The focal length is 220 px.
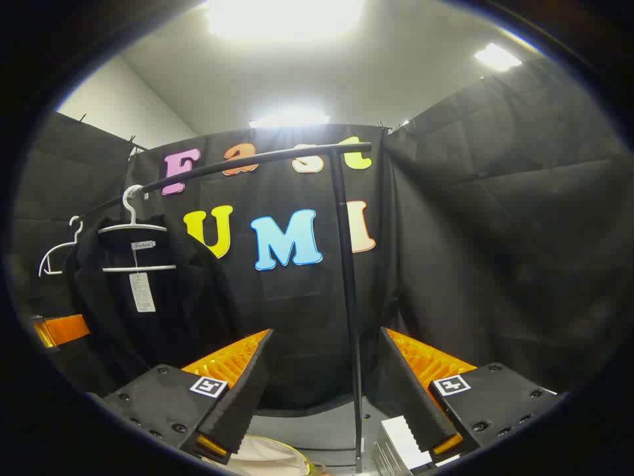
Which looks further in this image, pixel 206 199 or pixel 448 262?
pixel 206 199

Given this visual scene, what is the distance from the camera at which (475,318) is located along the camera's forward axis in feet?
1.963

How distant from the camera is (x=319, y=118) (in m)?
2.497

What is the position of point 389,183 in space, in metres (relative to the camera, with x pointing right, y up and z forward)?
(0.434, 0.374, 1.178)

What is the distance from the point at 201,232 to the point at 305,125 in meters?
0.967

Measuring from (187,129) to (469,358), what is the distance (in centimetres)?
391.7

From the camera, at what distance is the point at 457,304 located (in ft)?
2.255

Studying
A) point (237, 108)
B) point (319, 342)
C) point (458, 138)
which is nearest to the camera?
point (458, 138)

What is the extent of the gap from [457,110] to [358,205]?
0.801 m

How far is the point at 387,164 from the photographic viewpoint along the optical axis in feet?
4.021

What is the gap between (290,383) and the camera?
0.855 metres

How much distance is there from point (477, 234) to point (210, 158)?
142.2 cm

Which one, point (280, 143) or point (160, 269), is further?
point (280, 143)

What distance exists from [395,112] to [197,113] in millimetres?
2816

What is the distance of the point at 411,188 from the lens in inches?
41.28

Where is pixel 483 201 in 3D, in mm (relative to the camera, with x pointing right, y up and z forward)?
(623, 160, 601)

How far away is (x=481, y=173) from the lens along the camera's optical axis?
0.599 m

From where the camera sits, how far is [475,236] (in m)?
0.653

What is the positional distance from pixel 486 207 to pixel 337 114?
2673mm

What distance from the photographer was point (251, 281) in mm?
963

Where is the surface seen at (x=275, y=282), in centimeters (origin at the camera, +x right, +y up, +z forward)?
(-20.0, -23.8, 96.6)

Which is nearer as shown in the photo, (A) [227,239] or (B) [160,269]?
(B) [160,269]

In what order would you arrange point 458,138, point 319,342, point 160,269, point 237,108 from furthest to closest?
point 237,108 → point 319,342 → point 458,138 → point 160,269
